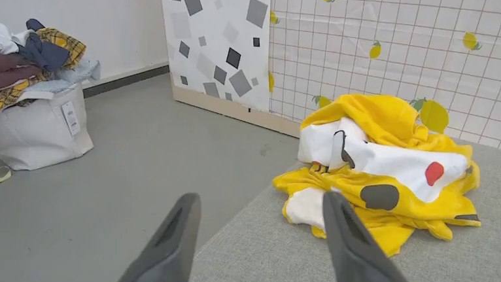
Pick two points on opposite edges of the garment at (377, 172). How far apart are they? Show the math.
Real size ≈ 17.4 cm
Edge pixels: (298, 152), (463, 194)
Apparent size = √((463 - 298)² + (194 - 152)²) = 170 px
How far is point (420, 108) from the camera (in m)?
0.95
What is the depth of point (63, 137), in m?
1.13
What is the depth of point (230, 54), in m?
1.28
